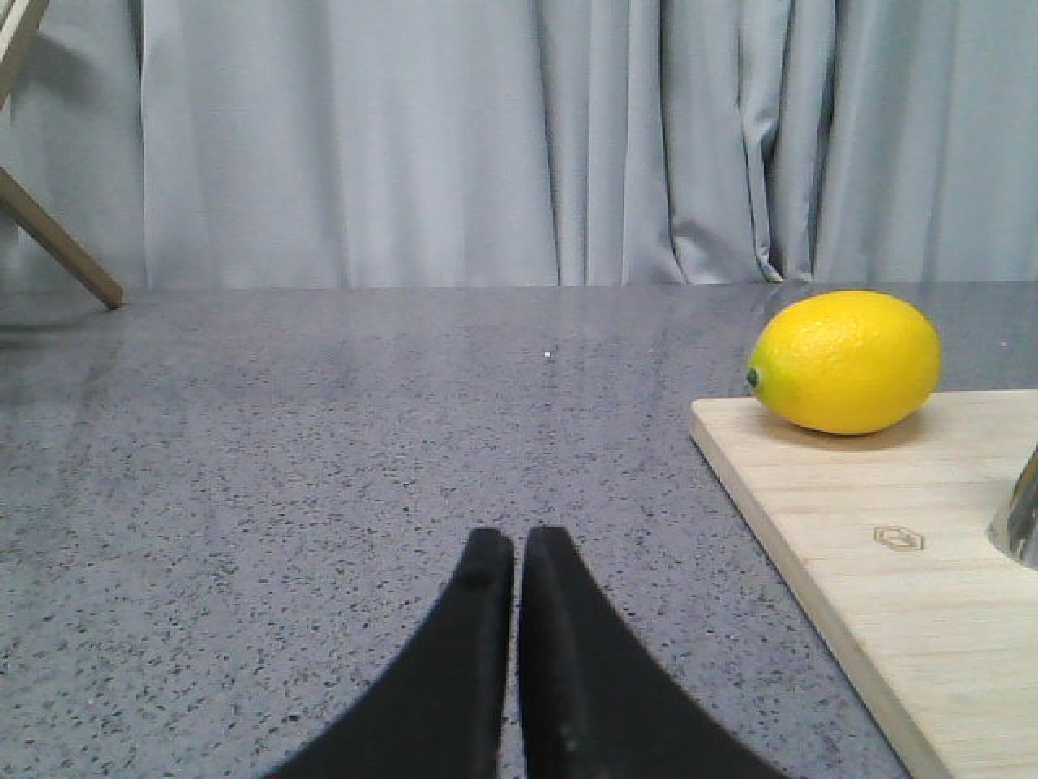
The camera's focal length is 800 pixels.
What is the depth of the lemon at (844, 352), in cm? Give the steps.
True size ≈ 6.4 cm
Edges: (836, 432), (852, 291)
Size in the image = sqrt((852 - 836)^2 + (432 - 291)^2) = 142 px
Depth = focal length * true size / size in the image = 800 * 6.4 / 142 = 36.1 cm
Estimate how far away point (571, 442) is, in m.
0.418
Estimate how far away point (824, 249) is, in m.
0.738
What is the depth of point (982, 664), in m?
0.229
